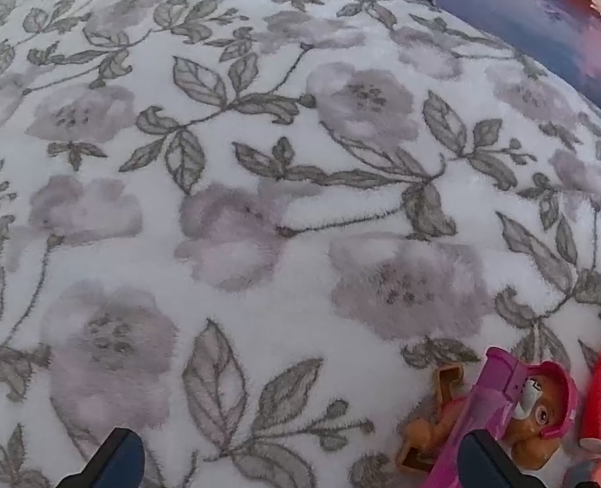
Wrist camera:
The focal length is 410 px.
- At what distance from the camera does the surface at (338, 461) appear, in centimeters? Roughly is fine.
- I'd say 14cm.
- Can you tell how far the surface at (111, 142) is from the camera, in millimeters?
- About 201mm.
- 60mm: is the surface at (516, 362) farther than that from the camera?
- Yes
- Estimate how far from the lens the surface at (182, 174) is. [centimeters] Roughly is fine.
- It's 19cm away.
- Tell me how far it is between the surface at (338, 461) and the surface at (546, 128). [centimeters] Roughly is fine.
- The distance is about 25cm.
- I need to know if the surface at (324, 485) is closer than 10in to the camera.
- Yes
